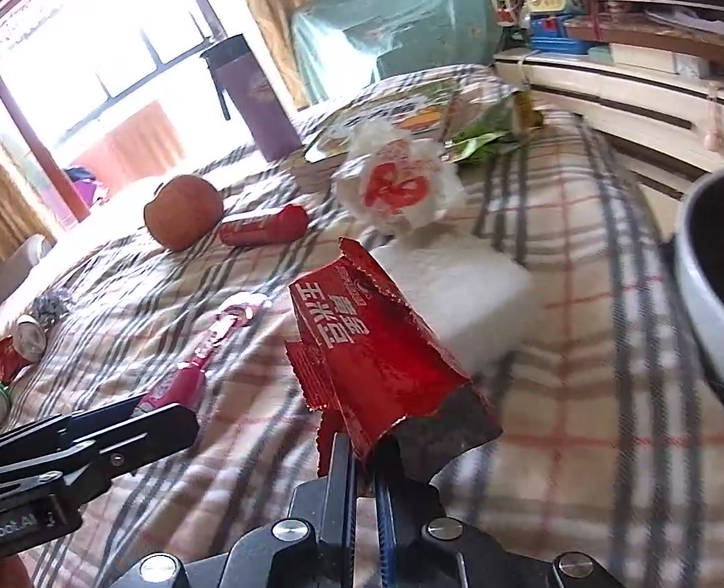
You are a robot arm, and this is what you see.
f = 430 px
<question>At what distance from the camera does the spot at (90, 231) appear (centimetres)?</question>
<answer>170.2 cm</answer>
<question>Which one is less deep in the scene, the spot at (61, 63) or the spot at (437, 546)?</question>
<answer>the spot at (437, 546)</answer>
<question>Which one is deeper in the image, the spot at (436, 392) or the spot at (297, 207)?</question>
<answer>the spot at (297, 207)</answer>
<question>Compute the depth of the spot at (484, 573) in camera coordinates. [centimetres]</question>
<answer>5.9 cm</answer>
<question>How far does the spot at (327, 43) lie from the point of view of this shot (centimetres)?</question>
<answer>180.5 cm</answer>
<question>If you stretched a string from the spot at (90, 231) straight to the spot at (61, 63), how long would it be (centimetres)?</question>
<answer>240.9 cm</answer>
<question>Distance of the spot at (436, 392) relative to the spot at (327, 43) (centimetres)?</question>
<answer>211.5 cm</answer>
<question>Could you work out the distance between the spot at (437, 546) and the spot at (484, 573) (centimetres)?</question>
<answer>1.1 cm</answer>
